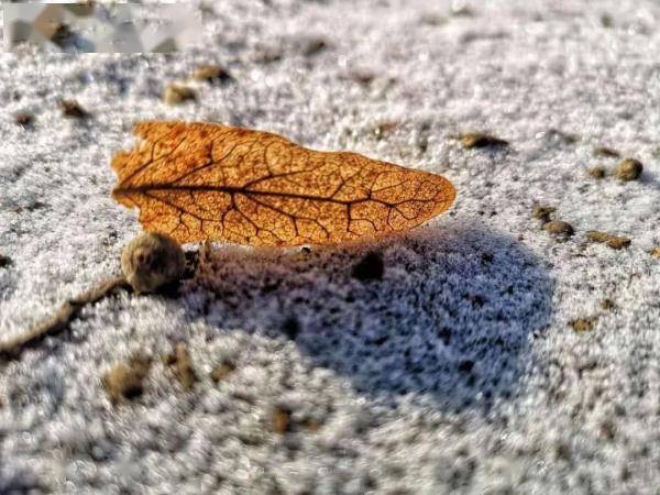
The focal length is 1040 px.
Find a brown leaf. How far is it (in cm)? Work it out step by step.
Pixel: (267, 187)
Edge pixels: (112, 167), (449, 204)
Size in the image = √((449 - 112)² + (204 - 167)²) = 339 px
Real size ≈ 4.3 cm
Distance from the camera = focal length · real size / size in the image = 1040 · 4.3 / 339 = 13.2 cm
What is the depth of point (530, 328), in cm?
12.8
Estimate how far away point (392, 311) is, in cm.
13.0
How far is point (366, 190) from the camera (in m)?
0.133
